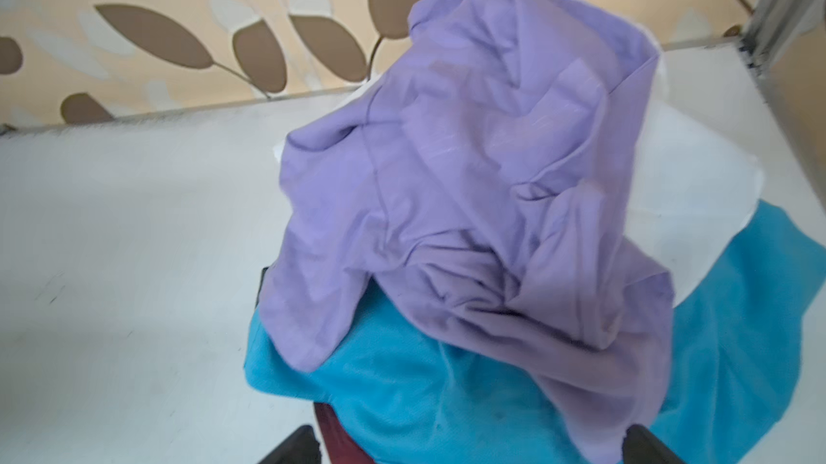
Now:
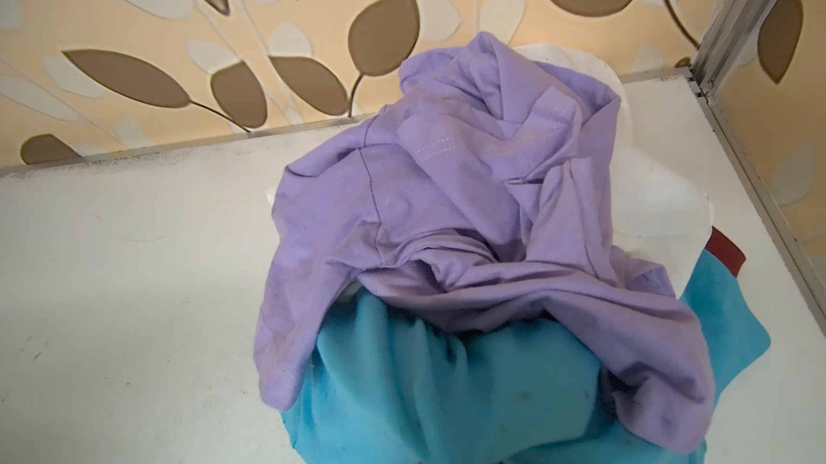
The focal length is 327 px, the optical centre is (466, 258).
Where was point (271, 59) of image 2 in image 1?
[291, 17]
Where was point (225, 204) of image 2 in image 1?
[240, 164]
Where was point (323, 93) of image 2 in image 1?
[342, 57]
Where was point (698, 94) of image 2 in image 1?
[750, 65]
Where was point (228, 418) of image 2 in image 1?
[221, 373]
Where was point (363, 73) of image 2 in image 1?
[383, 36]
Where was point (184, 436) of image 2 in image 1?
[178, 387]
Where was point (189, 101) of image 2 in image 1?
[211, 62]
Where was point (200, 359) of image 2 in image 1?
[200, 313]
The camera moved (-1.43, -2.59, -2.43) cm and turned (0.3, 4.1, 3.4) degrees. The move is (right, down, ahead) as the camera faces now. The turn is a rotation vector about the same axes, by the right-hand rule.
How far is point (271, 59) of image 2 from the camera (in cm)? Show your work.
In image 1: (291, 17)
Lens distortion: small, but non-square pixels can throw off triangulation
Depth ≈ 40.7 cm
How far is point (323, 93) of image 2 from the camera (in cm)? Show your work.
In image 1: (342, 57)
Lens distortion: small, but non-square pixels can throw off triangulation
Depth ≈ 44.9 cm
